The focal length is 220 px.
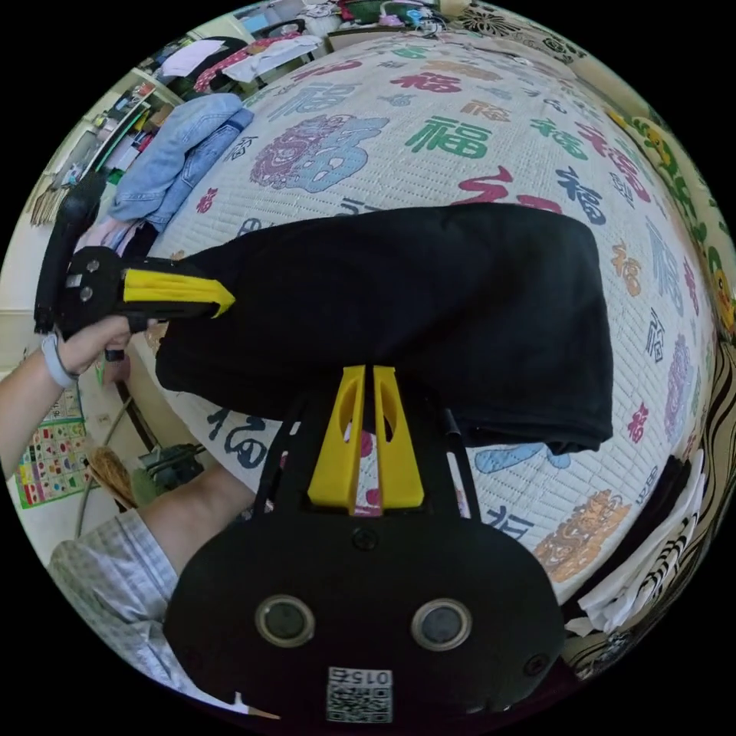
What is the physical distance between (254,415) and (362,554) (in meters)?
0.17

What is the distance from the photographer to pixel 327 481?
6.3cm

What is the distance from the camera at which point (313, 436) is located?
78 millimetres

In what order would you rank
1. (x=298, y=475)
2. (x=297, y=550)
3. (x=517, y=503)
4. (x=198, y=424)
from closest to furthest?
(x=297, y=550), (x=298, y=475), (x=517, y=503), (x=198, y=424)

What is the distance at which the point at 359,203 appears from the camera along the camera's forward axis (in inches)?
6.42

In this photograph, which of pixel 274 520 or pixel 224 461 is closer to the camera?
pixel 274 520

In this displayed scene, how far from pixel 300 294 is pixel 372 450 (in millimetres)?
133

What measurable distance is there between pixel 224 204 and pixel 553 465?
1.576 ft

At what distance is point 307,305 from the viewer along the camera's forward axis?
0.15 m

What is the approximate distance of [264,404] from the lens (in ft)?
0.57

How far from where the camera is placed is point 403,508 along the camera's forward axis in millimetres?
58

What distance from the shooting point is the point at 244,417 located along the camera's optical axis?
0.19 meters

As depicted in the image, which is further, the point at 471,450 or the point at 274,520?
the point at 471,450

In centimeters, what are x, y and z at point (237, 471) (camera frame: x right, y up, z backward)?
(-14.2, -10.5, -19.2)

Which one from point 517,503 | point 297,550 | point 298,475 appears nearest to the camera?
point 297,550

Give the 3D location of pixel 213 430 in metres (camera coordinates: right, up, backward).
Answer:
(-0.173, -0.063, -0.198)

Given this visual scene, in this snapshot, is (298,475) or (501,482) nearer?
(298,475)

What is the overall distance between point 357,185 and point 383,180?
0.03 metres

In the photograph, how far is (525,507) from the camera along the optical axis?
5.76 inches

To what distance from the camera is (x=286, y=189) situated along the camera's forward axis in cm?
17.7

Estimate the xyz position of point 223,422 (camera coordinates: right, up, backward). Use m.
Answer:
(-0.155, -0.052, -0.195)

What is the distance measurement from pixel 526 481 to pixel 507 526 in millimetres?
50

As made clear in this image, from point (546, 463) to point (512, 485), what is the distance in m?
0.04
